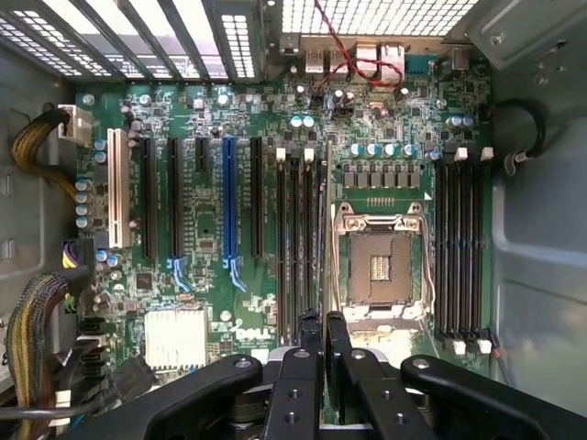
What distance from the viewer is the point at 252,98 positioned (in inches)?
10.88

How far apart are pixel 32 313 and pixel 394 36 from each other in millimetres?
277

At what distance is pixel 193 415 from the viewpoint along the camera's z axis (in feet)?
0.28

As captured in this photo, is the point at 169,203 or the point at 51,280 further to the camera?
the point at 169,203

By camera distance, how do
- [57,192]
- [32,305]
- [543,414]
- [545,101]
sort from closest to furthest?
[543,414], [32,305], [545,101], [57,192]

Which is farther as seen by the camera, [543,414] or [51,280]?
[51,280]

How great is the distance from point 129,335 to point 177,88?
0.632 ft

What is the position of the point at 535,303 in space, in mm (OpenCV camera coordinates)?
(164, 54, 242)

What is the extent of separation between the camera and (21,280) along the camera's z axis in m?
0.22

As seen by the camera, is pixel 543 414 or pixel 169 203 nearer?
pixel 543 414

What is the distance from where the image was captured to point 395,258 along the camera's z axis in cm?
28.3

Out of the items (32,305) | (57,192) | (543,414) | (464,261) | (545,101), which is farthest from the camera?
(464,261)

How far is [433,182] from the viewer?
285 millimetres

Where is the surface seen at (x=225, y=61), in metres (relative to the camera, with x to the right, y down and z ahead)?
(-0.044, -0.106, 0.234)

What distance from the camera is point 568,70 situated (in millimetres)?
209

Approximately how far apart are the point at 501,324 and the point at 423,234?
92 millimetres

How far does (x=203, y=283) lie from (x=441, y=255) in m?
0.19

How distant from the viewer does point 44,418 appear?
19.4 cm

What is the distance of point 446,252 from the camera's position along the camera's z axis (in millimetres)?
285

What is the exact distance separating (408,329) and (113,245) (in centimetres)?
23.0

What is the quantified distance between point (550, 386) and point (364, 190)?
0.584 ft

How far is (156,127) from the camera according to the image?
0.894 ft

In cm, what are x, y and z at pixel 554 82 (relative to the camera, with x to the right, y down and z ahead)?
(16.2, -8.8, 22.1)
